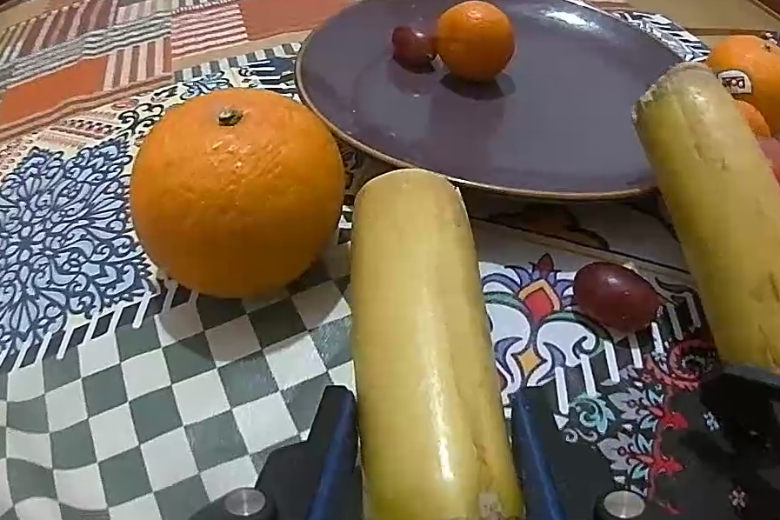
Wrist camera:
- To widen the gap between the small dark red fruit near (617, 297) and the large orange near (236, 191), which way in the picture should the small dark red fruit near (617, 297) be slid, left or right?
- Right.
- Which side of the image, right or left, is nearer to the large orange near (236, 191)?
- Left.
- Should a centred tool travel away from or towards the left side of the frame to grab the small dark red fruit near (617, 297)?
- Away from.
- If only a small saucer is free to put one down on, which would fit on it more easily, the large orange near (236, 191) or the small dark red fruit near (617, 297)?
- The small dark red fruit.
